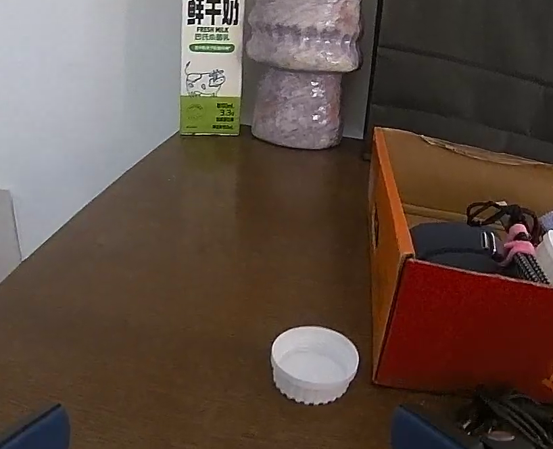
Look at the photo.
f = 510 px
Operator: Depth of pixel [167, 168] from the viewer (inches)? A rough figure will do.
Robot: About 19 in from the camera.
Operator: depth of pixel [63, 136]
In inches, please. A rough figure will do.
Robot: Pixel [63, 136] sits about 29 in away.
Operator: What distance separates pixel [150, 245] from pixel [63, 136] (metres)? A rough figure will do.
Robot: It's about 0.50 m.
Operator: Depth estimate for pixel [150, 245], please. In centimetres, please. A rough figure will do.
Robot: Maybe 35 cm.
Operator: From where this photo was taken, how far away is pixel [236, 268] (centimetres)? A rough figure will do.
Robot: That's 33 cm.
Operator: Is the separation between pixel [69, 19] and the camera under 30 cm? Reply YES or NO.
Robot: NO
